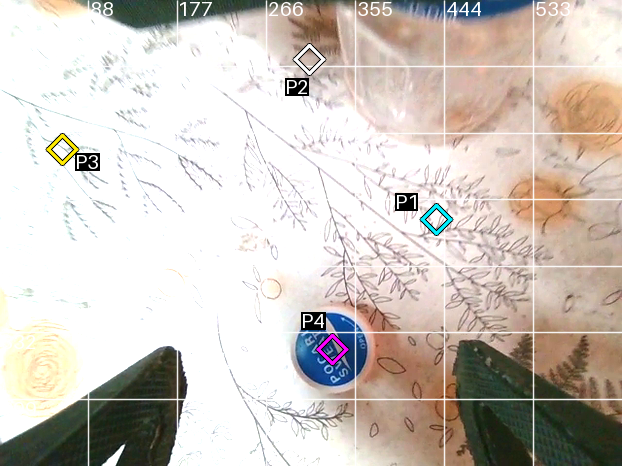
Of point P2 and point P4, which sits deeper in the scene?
point P2

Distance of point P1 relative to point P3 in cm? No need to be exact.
16

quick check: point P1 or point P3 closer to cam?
point P1

